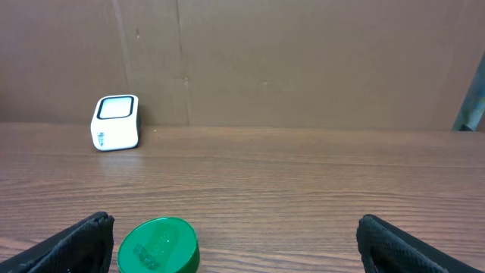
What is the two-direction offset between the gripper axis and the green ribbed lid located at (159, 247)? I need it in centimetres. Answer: 6.9 cm left, 10.1 cm down
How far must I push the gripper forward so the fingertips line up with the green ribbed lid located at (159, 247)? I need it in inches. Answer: 3.0 in
